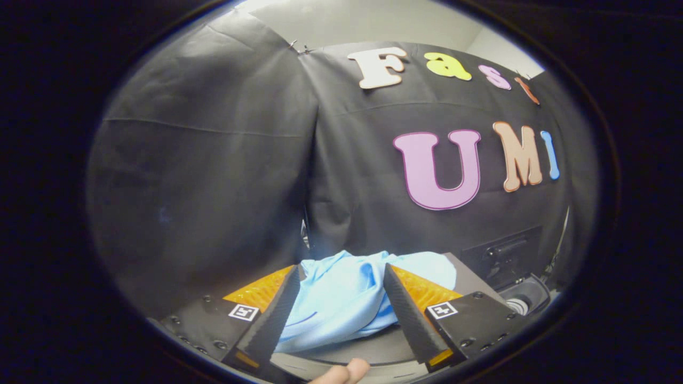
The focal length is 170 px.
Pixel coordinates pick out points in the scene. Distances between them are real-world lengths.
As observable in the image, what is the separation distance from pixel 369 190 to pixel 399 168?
0.131 m

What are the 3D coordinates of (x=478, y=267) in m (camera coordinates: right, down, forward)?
(0.344, 0.203, 0.321)

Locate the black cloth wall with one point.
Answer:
[213,160]

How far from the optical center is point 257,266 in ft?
1.100

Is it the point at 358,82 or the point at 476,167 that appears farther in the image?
the point at 358,82

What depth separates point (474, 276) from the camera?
0.215 m

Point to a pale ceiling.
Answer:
[373, 21]

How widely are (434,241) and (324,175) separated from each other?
1.512ft

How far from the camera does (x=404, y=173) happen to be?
21.61 inches

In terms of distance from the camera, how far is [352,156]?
0.564 m

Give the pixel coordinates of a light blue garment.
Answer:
[341,298]

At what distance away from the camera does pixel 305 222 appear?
0.524 meters

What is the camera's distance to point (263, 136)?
14.31 inches

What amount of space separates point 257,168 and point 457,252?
0.705m

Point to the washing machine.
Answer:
(501, 261)

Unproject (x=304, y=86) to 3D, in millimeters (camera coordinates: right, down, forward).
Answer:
(-151, -481, 510)

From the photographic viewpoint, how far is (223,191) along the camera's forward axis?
27.4cm

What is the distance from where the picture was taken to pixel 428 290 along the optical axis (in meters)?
0.092

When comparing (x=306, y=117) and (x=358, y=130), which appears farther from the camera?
(x=358, y=130)

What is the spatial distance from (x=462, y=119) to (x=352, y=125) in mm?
403
